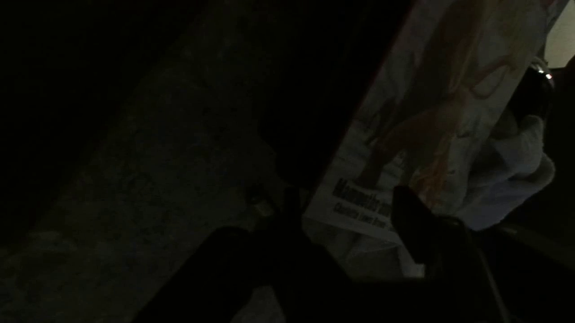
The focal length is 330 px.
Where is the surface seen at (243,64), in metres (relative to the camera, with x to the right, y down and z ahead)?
(-0.024, -0.052, 0.172)

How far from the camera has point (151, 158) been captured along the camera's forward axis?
0.532 ft

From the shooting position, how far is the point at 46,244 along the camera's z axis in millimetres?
148

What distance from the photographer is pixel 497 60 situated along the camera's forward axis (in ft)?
0.676

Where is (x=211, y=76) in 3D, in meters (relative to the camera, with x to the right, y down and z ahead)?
(-0.039, -0.044, 0.165)

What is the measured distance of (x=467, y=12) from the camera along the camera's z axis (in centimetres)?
17.2

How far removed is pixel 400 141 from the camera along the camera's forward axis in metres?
0.170

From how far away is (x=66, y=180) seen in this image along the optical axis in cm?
14.4

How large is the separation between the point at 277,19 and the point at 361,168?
9.1 centimetres

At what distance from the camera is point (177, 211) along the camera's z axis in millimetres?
181

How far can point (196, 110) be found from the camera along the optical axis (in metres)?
0.166

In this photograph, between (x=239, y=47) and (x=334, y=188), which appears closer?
(x=334, y=188)

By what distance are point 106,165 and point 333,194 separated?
0.104 metres

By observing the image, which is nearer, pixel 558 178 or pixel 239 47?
pixel 239 47

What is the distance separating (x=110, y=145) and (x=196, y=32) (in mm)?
65

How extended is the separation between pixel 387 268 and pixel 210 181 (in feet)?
0.832

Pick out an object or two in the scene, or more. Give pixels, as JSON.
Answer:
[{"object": "book", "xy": [417, 130]}]

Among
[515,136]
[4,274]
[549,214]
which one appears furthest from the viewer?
[549,214]
